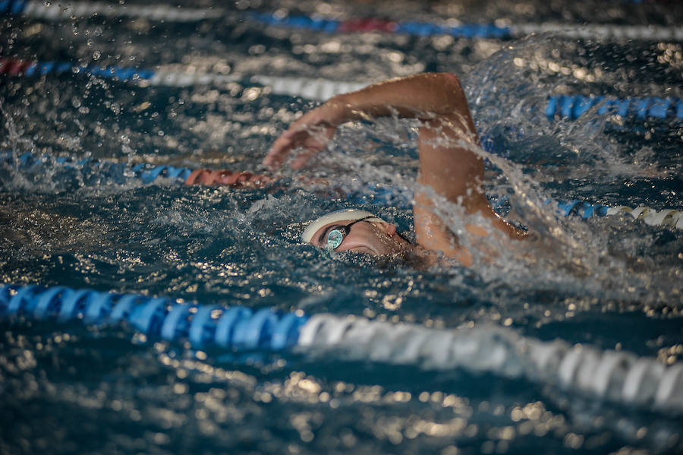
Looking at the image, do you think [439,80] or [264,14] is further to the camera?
[264,14]

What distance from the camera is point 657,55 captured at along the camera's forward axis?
9.19 meters

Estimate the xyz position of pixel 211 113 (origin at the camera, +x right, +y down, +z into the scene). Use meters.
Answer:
(-0.82, -0.72, 7.87)

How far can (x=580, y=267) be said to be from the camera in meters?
3.91

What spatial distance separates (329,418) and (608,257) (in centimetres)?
136

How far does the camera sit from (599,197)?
5469mm

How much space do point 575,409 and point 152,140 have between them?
4636 mm

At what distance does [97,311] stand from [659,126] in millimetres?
3768

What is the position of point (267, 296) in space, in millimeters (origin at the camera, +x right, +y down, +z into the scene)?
(-243, 227, 4109)

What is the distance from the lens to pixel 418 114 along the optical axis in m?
3.83

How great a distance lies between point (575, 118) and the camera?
6969 millimetres

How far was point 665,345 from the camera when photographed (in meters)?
3.38

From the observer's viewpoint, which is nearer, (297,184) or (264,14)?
(297,184)

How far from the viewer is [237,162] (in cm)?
638

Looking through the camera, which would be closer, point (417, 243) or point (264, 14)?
point (417, 243)

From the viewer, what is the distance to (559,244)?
3.96m

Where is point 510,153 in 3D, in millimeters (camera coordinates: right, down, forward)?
(851, -375, 6305)

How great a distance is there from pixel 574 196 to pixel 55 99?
12.9ft

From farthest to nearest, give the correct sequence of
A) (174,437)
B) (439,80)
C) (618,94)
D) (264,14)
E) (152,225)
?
(264,14), (618,94), (152,225), (439,80), (174,437)

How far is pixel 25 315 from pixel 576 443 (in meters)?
1.88

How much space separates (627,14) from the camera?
11852mm

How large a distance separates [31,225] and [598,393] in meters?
2.95

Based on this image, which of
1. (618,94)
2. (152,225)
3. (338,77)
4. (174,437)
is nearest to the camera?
(174,437)
